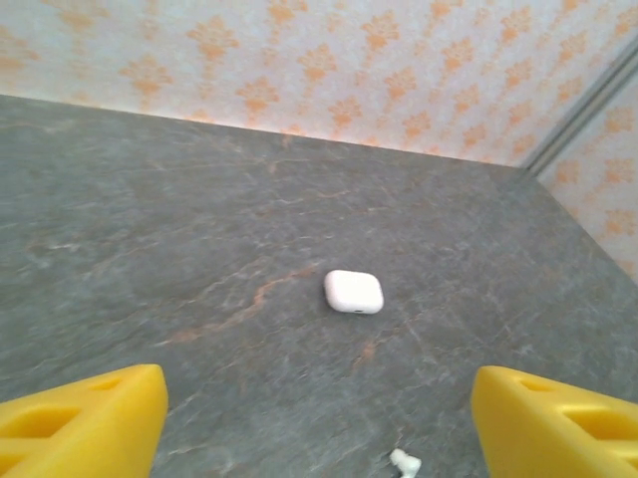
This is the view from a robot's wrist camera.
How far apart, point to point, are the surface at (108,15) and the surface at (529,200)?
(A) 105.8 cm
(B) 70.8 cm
B
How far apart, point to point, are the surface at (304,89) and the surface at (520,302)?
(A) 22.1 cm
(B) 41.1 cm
B
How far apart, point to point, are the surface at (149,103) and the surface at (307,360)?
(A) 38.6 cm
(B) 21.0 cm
A
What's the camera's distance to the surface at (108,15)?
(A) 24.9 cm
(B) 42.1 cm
B
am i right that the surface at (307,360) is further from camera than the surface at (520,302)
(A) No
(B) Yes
A
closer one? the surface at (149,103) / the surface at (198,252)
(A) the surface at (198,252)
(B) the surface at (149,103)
A
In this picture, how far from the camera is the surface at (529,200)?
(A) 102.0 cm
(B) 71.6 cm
B
